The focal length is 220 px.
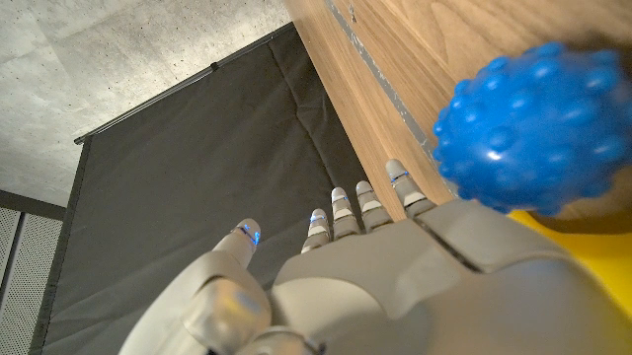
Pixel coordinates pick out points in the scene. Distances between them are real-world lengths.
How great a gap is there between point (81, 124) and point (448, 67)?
128.3 cm

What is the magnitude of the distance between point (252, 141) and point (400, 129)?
456 millimetres

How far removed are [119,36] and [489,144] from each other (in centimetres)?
105.0

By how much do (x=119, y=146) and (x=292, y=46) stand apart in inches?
26.57

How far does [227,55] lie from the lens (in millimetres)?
888

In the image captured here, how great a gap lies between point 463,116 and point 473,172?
20mm

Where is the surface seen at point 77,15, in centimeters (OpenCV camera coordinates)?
(-70.1, -46.4, 66.0)

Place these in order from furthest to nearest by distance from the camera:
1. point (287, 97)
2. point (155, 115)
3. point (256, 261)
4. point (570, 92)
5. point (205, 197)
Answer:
point (155, 115)
point (287, 97)
point (205, 197)
point (256, 261)
point (570, 92)

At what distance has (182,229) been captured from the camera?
548 millimetres

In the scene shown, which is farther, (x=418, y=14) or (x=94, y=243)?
(x=94, y=243)

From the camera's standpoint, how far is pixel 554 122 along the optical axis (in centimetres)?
6.6

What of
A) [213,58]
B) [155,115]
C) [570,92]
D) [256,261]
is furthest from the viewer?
[213,58]

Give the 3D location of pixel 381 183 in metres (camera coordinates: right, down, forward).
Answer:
(0.129, 0.001, 0.402)

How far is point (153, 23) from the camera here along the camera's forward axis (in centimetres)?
73.3

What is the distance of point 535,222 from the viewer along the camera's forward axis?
0.123m

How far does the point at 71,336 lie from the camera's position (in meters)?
0.493

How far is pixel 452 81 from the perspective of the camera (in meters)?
0.155

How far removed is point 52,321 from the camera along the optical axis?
1.707 ft

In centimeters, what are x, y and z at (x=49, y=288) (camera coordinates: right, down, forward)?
(-67.4, 25.0, 56.7)

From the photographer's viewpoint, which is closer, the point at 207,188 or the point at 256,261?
the point at 256,261

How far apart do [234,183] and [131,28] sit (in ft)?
2.077

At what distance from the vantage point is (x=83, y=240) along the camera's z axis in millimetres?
614
